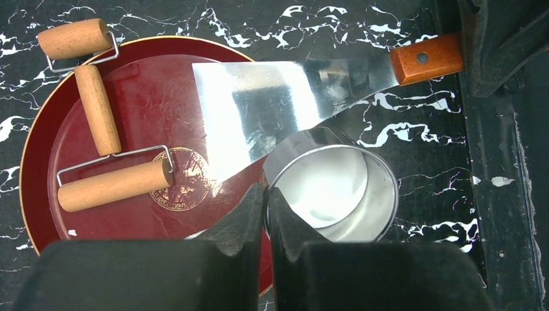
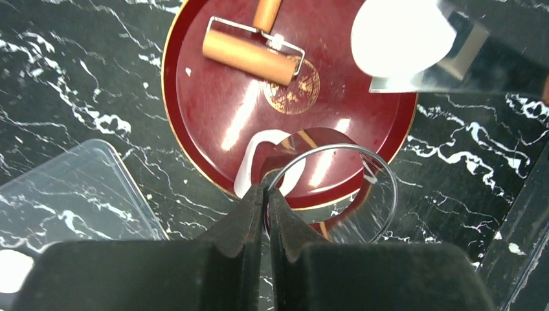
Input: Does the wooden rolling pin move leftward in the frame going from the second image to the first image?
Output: Yes.
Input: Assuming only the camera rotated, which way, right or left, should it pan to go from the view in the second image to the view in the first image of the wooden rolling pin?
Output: Right.
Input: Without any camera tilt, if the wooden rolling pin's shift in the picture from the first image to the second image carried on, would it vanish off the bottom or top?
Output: Top.
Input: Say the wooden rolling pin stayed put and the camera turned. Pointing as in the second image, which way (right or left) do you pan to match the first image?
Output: Right.
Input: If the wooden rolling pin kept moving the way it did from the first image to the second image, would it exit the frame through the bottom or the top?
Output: The top.
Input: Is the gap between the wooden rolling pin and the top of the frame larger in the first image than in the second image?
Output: Yes.
